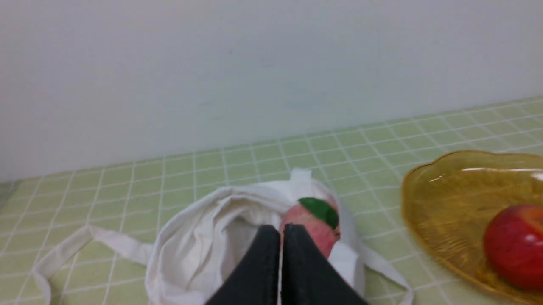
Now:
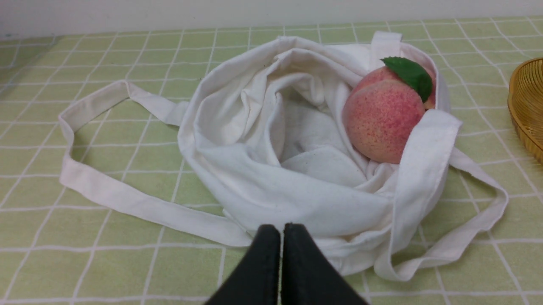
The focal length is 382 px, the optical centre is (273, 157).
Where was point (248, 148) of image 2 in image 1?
[206, 289]
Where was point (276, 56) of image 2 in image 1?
[218, 202]
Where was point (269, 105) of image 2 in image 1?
[218, 242]
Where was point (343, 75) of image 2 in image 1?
[273, 208]
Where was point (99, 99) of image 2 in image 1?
[66, 246]
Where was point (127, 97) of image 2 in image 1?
[92, 238]
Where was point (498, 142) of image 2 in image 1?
[399, 239]
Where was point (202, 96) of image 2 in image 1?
[162, 243]
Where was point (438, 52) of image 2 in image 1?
[349, 160]
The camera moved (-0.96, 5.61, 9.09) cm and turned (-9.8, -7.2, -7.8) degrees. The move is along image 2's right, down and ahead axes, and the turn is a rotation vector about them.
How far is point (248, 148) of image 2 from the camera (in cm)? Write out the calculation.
Same point in image 1: (206, 289)
Lens distortion: small
Corrected for the turn = (206, 289) rotated by (9.8, 7.2, 7.8) degrees = (244, 212)
Disparity in y = 212 - 148 = 64 px
Pixels from centre = 212 - 157 = 55 px
Depth = (focal length × move down - pixels from centre × move ahead) / disparity = (382 × 5.61 - 55 × 9.09) / 64 = (2143.02 - 499.95) / 64 = 1643.07 / 64 = 25.7 cm
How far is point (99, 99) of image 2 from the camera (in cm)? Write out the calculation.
Same point in image 1: (66, 246)
Lens distortion: small
Corrected for the turn = (66, 246) rotated by (9.8, 7.2, 7.8) degrees = (122, 153)
Disparity in y = 153 - 99 = 54 px
Pixels from centre = 153 - 157 = -4 px
Depth = (focal length × move down - pixels from centre × move ahead) / disparity = (382 × 5.61 - (-4) × 9.09) / 54 = (2143.02 - (-36.36)) / 54 = 2179.38 / 54 = 40.4 cm
